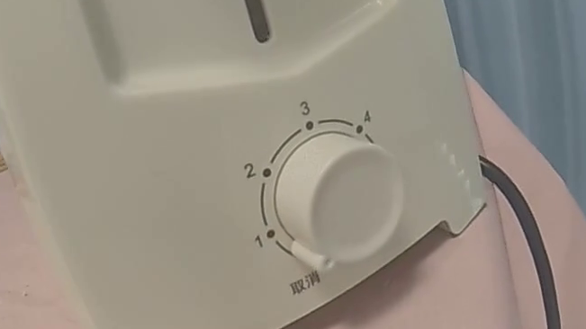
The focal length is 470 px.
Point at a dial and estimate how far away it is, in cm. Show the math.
Pixel: (338, 203)
Edge pixels: (317, 131), (361, 261)
Apparent size = sqrt((361 - 317)**2 + (261 - 131)**2) = 137 px
True size ~ 3.2 cm
Distance from the camera = focal length * true size / apparent size = 470 * 3.2 / 137 = 11.0 cm
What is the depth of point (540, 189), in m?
0.28
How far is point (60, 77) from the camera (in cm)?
8.3
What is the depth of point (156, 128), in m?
0.09
